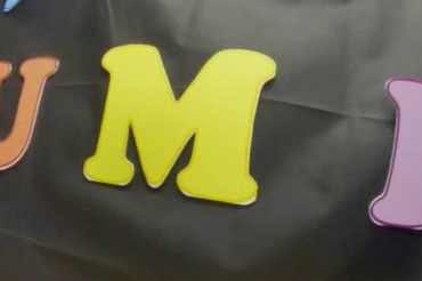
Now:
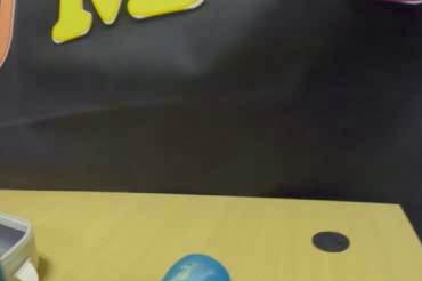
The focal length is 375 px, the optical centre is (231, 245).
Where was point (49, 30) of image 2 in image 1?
[81, 159]
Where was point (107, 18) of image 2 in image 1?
[152, 181]
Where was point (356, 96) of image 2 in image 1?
out of view
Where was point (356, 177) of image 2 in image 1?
out of view
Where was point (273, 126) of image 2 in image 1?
out of view
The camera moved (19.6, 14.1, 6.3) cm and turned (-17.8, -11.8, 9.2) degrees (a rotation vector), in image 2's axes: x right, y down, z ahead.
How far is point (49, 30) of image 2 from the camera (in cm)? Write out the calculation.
Same point in image 1: (81, 159)
Lens distortion: too large to triangulate
Depth ≈ 59.1 cm
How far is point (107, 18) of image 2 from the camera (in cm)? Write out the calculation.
Same point in image 1: (152, 181)
Lens distortion: too large to triangulate
Depth ≈ 56.4 cm
